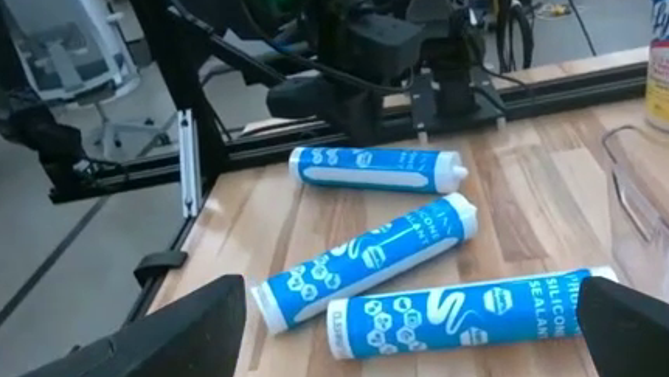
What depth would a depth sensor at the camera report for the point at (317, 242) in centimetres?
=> 54.3
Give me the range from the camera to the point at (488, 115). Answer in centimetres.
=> 65.5
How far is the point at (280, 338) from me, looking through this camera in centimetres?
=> 43.6
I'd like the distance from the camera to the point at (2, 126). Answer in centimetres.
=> 68.7
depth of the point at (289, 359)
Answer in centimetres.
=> 41.4
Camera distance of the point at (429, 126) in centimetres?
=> 66.9
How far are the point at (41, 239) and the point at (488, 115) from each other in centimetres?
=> 245.1
